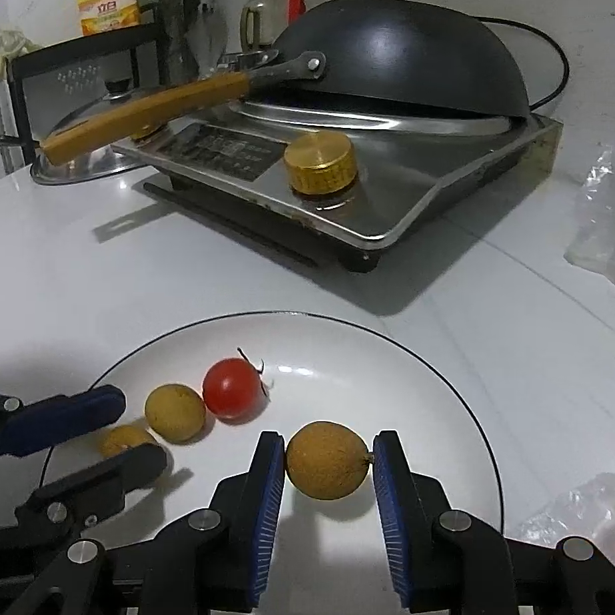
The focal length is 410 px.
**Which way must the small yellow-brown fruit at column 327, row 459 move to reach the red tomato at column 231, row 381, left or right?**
left

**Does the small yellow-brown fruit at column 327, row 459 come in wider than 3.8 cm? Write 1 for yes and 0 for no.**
0

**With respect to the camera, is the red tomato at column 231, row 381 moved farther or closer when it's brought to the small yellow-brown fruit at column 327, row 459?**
closer

